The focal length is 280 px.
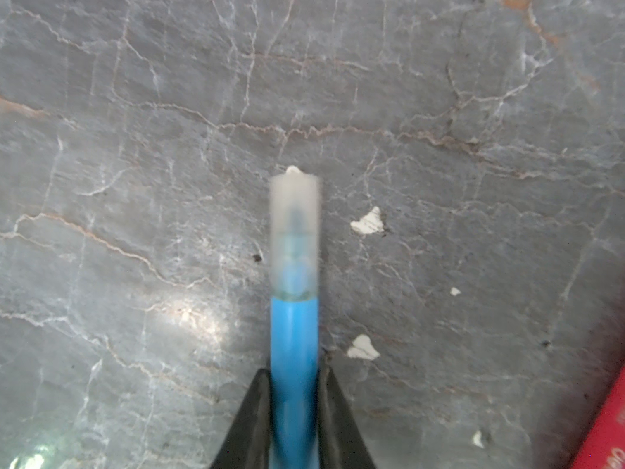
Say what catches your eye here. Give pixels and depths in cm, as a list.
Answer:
- thin bright blue marker pen (294, 339): 8.5 cm
- grey marbled tabletop (57, 158): 9.1 cm

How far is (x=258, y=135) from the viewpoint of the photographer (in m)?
0.09

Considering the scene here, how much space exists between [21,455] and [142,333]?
0.06 m

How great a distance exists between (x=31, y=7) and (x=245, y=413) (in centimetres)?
14.3

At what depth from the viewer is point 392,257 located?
0.10 m

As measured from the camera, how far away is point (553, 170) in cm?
10.0

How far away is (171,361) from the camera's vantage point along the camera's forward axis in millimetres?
97

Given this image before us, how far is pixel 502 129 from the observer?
0.10 metres

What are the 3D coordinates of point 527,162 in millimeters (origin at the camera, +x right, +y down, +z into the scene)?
(72, -23, 99)

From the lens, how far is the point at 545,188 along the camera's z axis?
100 millimetres

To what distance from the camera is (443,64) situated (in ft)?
0.32

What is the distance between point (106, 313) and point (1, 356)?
0.04 metres

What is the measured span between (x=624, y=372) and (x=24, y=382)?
0.671ft

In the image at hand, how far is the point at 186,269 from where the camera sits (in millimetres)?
95

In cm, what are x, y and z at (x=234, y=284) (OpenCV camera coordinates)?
(-2.7, 1.6, 9.6)
